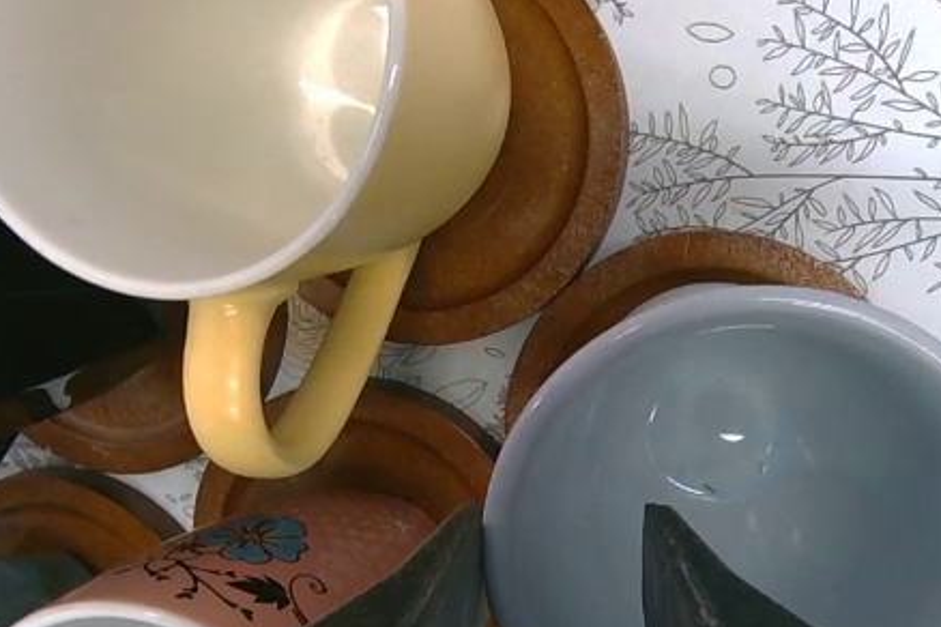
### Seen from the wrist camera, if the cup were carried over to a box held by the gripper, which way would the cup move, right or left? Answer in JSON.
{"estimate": "right"}

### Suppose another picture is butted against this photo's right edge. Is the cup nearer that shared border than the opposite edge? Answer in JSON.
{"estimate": "no"}

